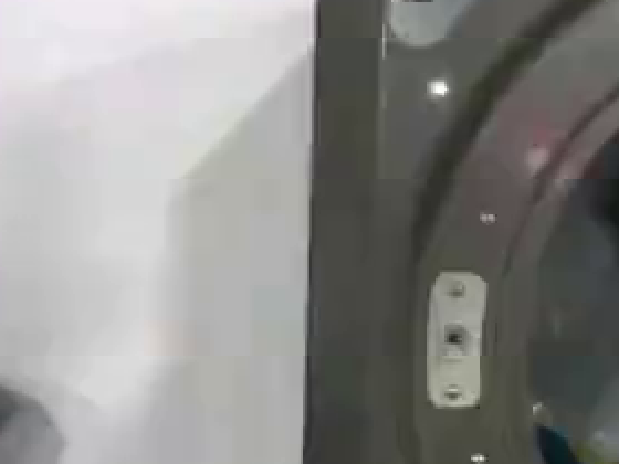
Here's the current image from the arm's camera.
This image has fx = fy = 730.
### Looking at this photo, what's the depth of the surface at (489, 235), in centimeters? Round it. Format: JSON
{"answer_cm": 16}

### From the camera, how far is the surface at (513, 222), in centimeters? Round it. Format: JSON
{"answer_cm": 16}

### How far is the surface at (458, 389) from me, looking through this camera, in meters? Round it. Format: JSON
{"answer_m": 0.17}

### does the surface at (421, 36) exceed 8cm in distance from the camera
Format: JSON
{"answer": true}

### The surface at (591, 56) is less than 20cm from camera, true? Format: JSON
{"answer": true}

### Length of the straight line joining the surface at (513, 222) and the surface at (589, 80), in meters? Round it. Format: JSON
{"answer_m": 0.04}

